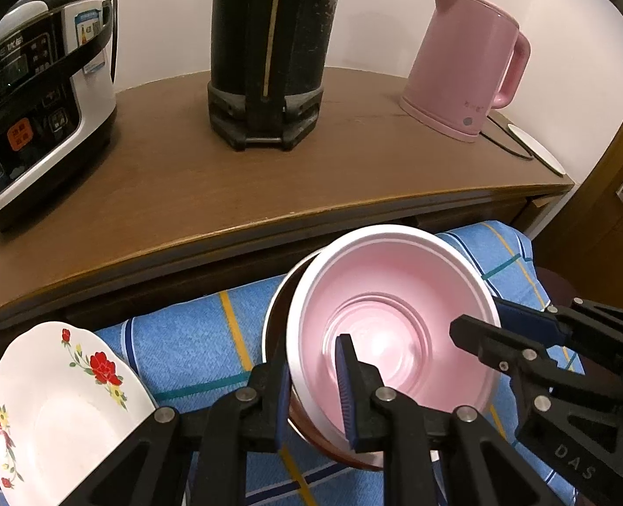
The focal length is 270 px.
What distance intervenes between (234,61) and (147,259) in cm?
15.1

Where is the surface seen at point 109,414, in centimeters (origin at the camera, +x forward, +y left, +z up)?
(9.4, 11.0, -8.4)

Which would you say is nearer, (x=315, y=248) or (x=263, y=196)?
(x=263, y=196)

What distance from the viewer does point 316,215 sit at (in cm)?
17.6

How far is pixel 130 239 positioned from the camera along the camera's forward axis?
13.9 cm

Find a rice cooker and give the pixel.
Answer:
(25, 99)

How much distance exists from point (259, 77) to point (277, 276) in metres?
0.145

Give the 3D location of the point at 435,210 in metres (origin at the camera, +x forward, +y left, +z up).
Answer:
(0.230, -0.114, 0.041)

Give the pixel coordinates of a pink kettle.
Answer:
(467,73)

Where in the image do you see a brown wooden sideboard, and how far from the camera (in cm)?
(204, 200), 16.7 cm

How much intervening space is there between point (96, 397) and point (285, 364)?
0.116 meters

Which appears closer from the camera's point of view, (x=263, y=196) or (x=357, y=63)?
(x=263, y=196)

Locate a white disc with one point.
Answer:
(537, 149)

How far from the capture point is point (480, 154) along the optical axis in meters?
0.301

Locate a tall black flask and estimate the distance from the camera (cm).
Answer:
(266, 60), 14.4 cm

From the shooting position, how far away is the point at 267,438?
59mm

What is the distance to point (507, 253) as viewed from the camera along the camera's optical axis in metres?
0.249

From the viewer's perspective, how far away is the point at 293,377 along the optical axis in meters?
0.093

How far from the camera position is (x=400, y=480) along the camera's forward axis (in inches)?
1.60

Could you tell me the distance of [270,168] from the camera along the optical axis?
0.195 meters

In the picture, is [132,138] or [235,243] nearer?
[235,243]

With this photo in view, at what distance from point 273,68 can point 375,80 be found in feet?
1.161
